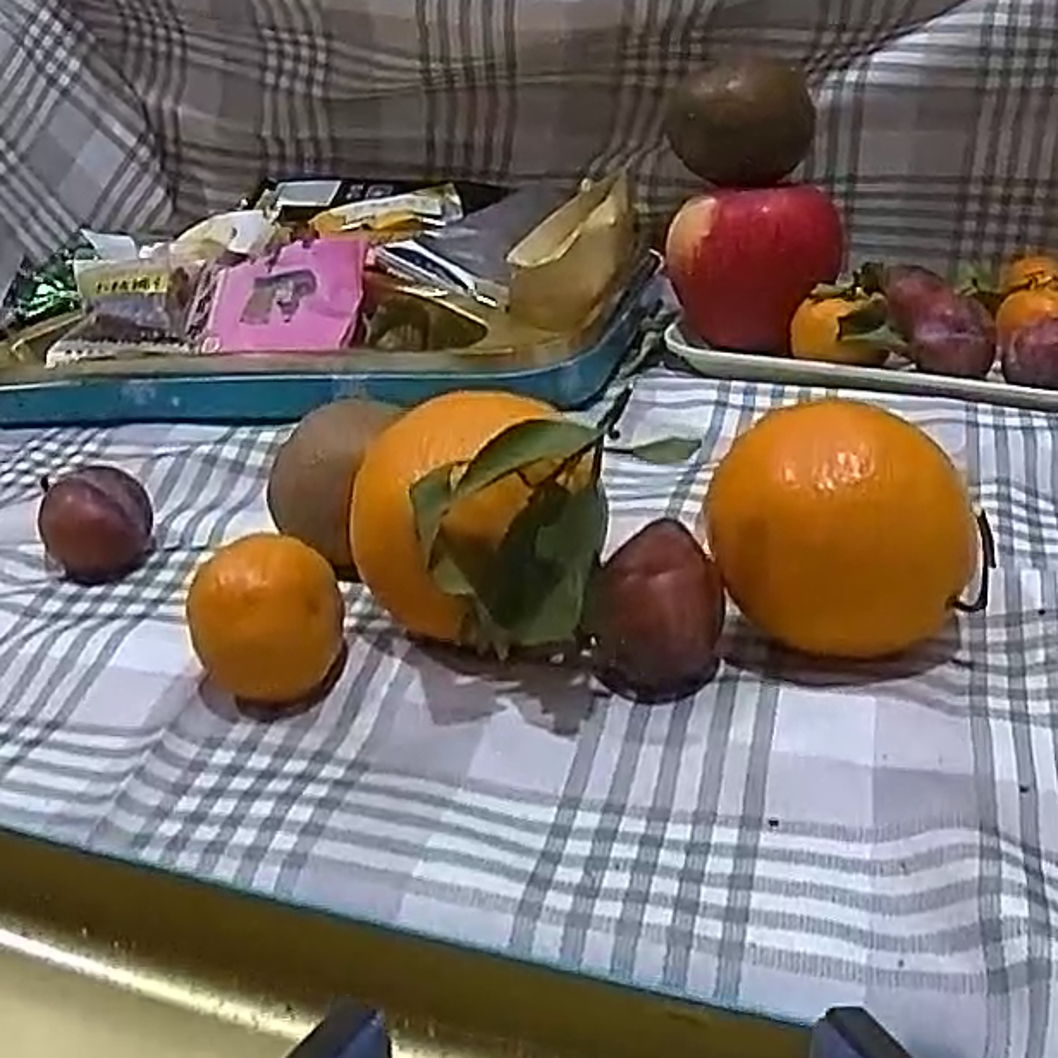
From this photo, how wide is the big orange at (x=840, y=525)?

roughly 67 mm

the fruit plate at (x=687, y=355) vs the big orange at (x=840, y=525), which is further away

the fruit plate

